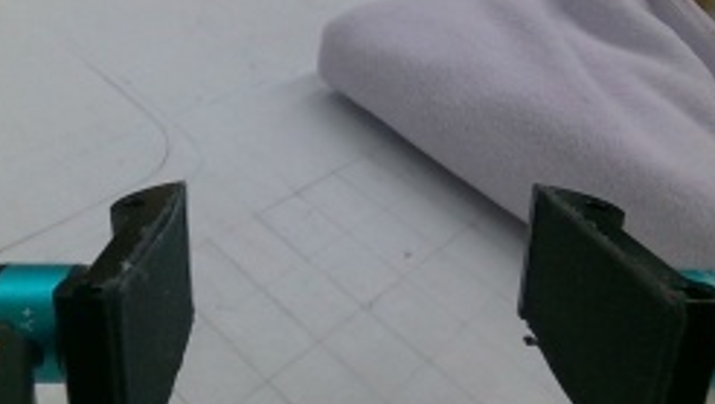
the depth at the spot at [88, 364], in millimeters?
approx. 65 millimeters

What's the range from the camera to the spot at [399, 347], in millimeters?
approx. 180 millimeters

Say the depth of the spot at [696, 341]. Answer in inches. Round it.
approx. 3 inches

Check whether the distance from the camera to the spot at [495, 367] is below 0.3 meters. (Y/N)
Y

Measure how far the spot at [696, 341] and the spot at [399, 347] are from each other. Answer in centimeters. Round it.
approx. 11 centimeters

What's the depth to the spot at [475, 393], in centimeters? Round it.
approx. 17 centimeters

